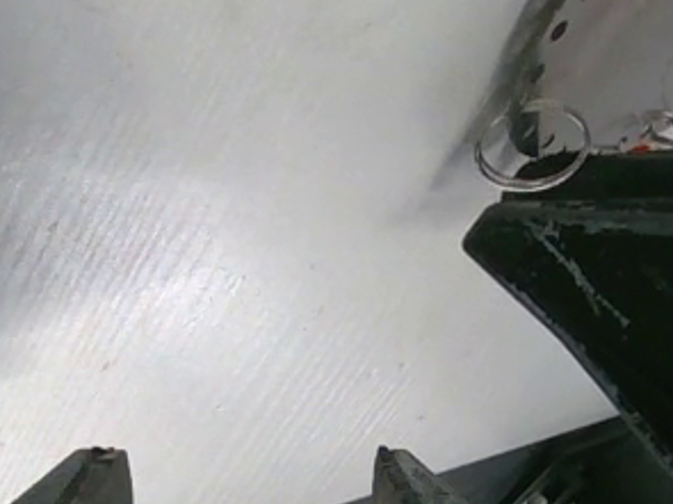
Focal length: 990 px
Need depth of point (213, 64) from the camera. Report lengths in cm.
13.8 centimetres
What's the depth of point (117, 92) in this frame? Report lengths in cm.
12.8 centimetres
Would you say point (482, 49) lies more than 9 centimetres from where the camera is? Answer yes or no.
Yes
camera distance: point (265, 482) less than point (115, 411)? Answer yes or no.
No
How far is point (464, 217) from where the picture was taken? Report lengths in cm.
23.0 centimetres
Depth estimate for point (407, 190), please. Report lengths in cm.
20.1 centimetres
